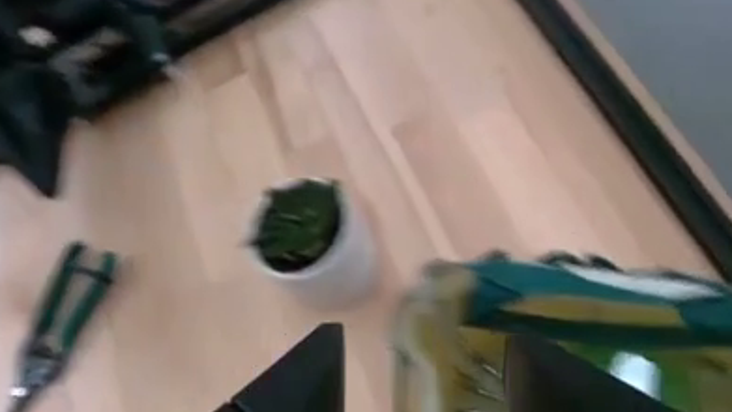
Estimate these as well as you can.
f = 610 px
Question: For this image, determine the depth of the surface at x=19, y=141.
Answer: 14.7 in

Question: What's the distance from my viewpoint to the surface at x=87, y=285?
Answer: 20.5 in

Question: Give the 3D distance separating the surface at x=4, y=201 and the surface at x=307, y=175.
Answer: 12.4 in

